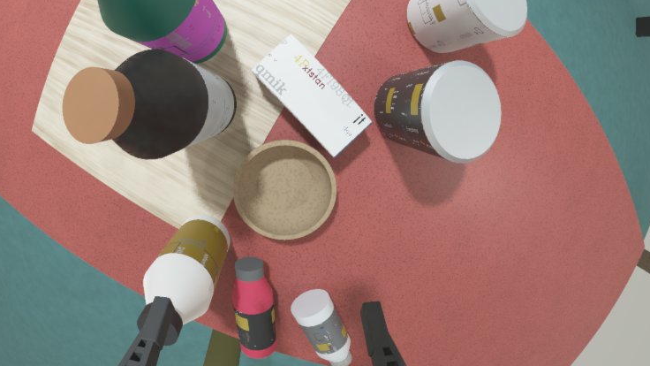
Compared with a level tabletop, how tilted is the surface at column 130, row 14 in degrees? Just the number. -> 62
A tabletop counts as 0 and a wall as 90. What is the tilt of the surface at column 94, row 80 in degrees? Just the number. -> 0
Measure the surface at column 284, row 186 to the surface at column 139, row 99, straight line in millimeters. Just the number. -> 191
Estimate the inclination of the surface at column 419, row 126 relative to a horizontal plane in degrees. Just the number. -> 89
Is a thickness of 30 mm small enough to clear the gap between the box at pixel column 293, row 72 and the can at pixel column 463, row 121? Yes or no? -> No.
